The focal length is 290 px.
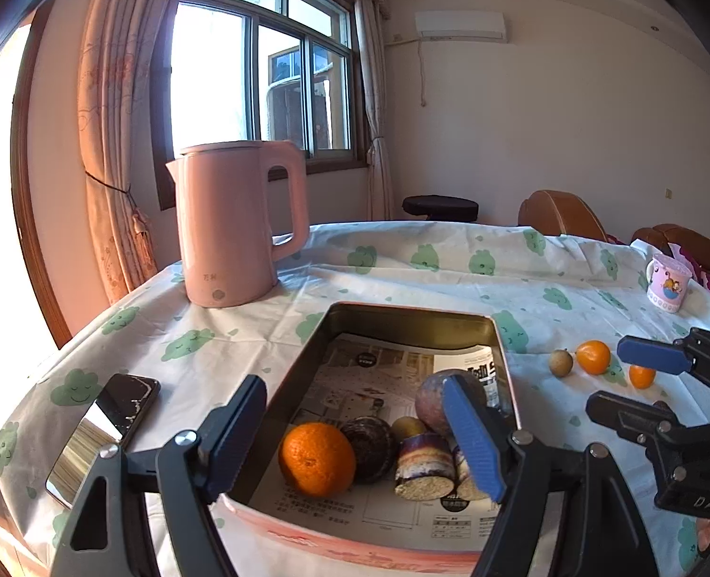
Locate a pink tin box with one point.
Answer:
(408, 318)

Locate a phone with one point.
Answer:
(104,435)

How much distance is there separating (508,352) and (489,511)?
170 mm

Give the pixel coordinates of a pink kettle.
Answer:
[233,225]

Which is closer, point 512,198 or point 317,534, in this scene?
point 317,534

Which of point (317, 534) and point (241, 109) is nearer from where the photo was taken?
point (317, 534)

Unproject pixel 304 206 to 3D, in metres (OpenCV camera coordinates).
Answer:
(-0.069, -0.115, 0.387)

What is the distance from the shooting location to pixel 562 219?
1.135m

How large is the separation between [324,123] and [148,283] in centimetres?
194.8

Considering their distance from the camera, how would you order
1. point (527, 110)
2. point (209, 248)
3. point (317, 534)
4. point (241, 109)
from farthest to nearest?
1. point (527, 110)
2. point (241, 109)
3. point (209, 248)
4. point (317, 534)

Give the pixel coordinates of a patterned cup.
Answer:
(667,282)

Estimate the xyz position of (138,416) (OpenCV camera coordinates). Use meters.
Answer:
(-0.184, 0.106, 0.177)

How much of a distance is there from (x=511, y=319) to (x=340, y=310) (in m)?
0.199

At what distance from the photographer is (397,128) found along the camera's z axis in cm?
235.0

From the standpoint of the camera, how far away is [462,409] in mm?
92

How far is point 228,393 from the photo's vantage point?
220 mm

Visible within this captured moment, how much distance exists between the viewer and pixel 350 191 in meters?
2.135

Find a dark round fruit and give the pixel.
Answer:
(368, 446)

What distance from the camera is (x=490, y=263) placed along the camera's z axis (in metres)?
0.423

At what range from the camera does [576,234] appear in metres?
1.061

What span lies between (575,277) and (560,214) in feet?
3.504

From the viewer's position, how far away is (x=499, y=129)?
197.9 centimetres

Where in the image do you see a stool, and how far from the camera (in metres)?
(440, 206), 1.988 metres
